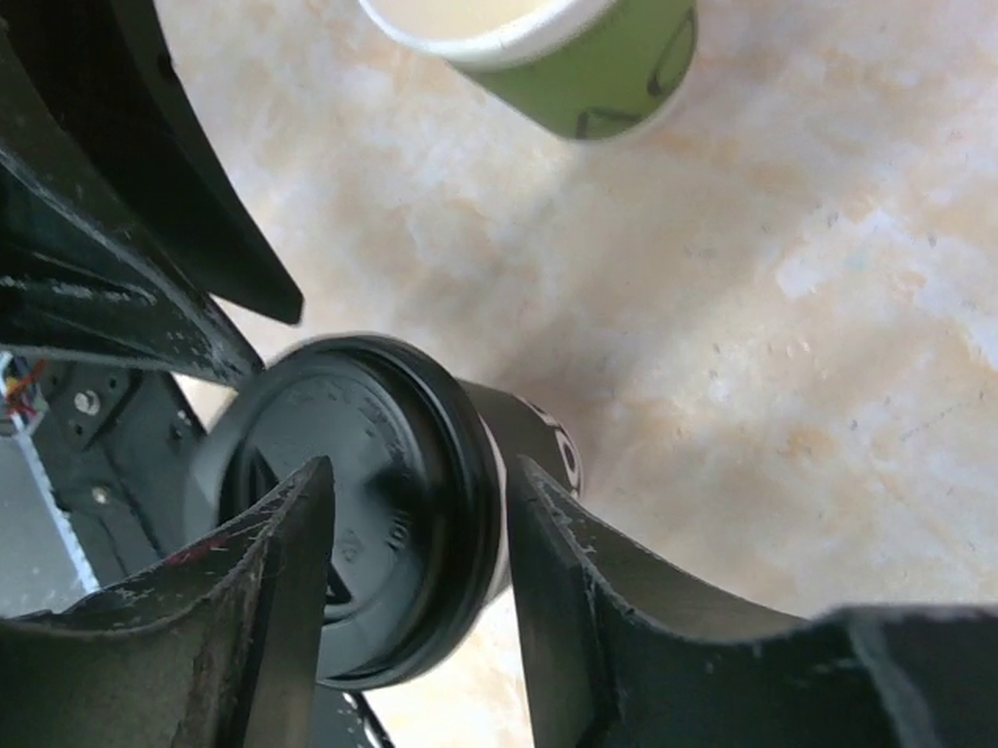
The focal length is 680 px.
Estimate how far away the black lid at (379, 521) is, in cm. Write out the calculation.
Real span ≈ 8.3 cm
Edge pixels: (253, 382), (471, 623)
Apparent span = √((471 - 253)² + (623 - 382)²) = 325 px
Depth = focal length · real span / apparent span = 680 · 8.3 / 325 = 17.4 cm
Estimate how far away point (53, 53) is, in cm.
17.7
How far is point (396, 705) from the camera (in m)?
0.291
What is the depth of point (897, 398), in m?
0.207
